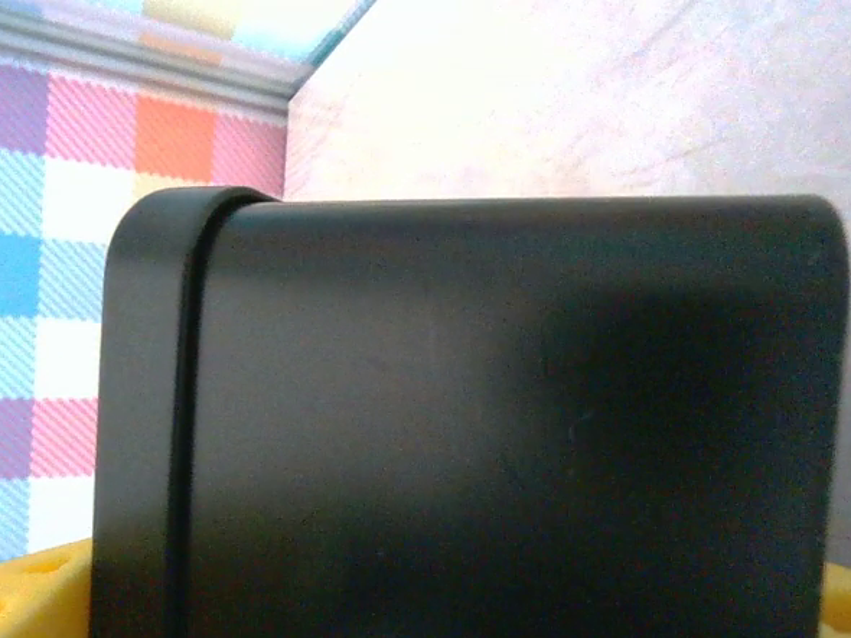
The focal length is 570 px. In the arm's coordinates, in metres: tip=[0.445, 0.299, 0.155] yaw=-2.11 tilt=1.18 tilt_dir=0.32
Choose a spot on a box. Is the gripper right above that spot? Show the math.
Box: pixel (508, 433)
Spot straight below the gripper: (828, 512)
Gap right in the picture ≈ 0.041 m (as if seen from straight overhead; perspective puts the point's pixel left of the landing spot)
Gap up in the picture ≈ 0.020 m
Picture right, in the arm's axes = (cos(yaw), sin(yaw)) = (cos(-2.11), sin(-2.11)) = (-0.513, -0.858)
Picture up, in the arm's axes = (-sin(yaw), cos(yaw)) = (0.858, -0.513)
Move = gap right · picture right + gap up · picture up = 0.041 · (-0.513, -0.858) + 0.020 · (0.858, -0.513) = (-0.004, -0.045) m
Goal = tip + move = (0.445, 0.299) + (-0.004, -0.045) = (0.441, 0.254) m
Distance to move = √((-0.004)² + (-0.045)²) = 0.045 m
Lined up (within 0.02 m)? 0.045 ≥ 0.02, so no
